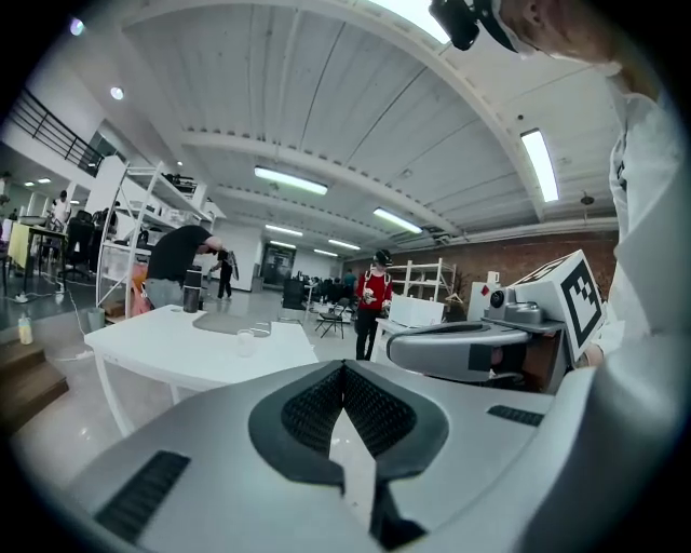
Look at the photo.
Depth comparison between pixel x=370, y=175 and pixel x=248, y=292: which is farther? Tell me briefly.
It's pixel x=248, y=292.
When you look at this picture and think about how far things are from the camera, which would you say is nearer, the cup seen at x=246, y=342 or pixel x=424, y=202? Tell me briefly.
Going with the cup seen at x=246, y=342.
The point seen at x=228, y=322 — depth? Tell me briefly.
About 0.72m.
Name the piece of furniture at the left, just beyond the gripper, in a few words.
A white table.
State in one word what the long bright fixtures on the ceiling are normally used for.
Lighting
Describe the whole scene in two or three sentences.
A fisheye view looks past a grey gripper with dark textured jaws into a large, open indoor workspace with a pale ceiling. Several people are around the room, including one in a red top and one in a dark shirt bending over near a white table. Shelving, chairs and a white box with a black-and-white square marker are also visible.
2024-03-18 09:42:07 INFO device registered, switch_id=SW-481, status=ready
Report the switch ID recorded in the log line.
The switch ID is SW-481.
Depth estimate for pixel x=466, y=166, please. Tell me briefly.
Depth: 1.72m.
